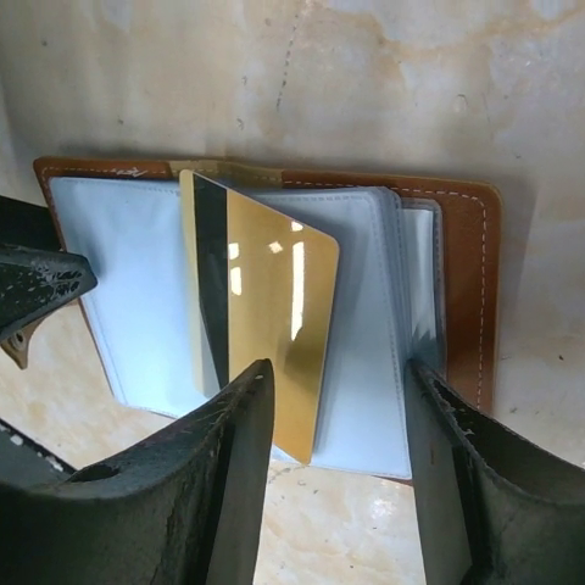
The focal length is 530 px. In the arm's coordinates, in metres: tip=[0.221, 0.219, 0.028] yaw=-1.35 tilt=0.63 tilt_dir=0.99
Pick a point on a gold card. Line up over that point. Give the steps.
Gold card: pixel (261, 256)
Going straight down, the gripper lands at: (348, 359)
Error right in the picture ≈ -0.024 m
Error up in the picture ≈ 0.029 m
Picture right, in the arm's axes = (cos(yaw), sin(yaw)) = (cos(-1.35), sin(-1.35)) = (0.219, -0.976)
Picture up, in the arm's axes = (-sin(yaw), cos(yaw)) = (0.976, 0.219)
Move = error right * picture right + error up * picture up = -0.024 * (0.219, -0.976) + 0.029 * (0.976, 0.219) = (0.023, 0.030) m
Goal = tip + move = (0.221, 0.219) + (0.023, 0.030) = (0.244, 0.249) m
Length of the move = sqrt(0.023^2 + 0.030^2) = 0.038 m
Lined up before the move (within 0.02 m)? 0.038 >= 0.02, so no
